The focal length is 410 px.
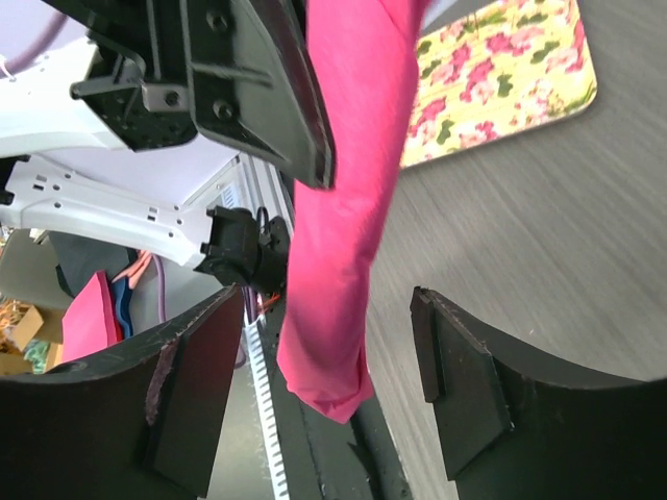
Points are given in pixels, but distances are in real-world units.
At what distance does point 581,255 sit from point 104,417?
0.412 m

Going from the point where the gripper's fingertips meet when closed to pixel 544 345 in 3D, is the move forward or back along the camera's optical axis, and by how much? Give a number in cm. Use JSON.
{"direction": "forward", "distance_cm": 21.9}

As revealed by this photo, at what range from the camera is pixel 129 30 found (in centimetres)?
22.7

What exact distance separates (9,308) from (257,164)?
238.3cm

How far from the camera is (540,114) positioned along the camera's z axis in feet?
1.469

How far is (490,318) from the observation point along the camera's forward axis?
40.6 cm

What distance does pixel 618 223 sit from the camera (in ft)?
1.208

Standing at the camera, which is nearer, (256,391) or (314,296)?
(314,296)

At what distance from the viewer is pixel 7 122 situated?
0.924 ft

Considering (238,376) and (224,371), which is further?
(238,376)

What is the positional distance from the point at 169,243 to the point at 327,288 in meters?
0.376

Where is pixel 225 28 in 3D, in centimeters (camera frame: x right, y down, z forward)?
(-3.9, -7.9, 14.5)

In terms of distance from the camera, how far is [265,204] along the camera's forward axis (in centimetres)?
68.5

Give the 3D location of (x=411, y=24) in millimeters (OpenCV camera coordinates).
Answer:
(15, -46, 82)

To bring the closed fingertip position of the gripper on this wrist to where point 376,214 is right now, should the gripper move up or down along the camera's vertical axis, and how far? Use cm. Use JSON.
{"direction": "up", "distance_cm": 2.7}

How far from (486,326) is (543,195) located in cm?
36.9

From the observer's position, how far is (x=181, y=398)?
0.302ft

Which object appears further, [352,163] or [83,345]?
[83,345]

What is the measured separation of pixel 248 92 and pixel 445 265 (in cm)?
35.9

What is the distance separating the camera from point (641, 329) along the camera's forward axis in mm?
331

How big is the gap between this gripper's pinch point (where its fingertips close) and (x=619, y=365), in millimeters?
308

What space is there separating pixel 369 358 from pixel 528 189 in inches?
10.04

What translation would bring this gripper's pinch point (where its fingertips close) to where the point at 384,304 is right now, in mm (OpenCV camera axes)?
(61, 47, 334)

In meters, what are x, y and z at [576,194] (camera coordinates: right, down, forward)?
(0.239, -0.054, 0.400)

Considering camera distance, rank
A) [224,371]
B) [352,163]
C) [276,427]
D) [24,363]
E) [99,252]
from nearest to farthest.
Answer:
1. [352,163]
2. [224,371]
3. [276,427]
4. [99,252]
5. [24,363]

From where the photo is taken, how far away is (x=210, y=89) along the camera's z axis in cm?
15.1

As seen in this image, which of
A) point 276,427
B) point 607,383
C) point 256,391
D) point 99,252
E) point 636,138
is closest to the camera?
point 607,383
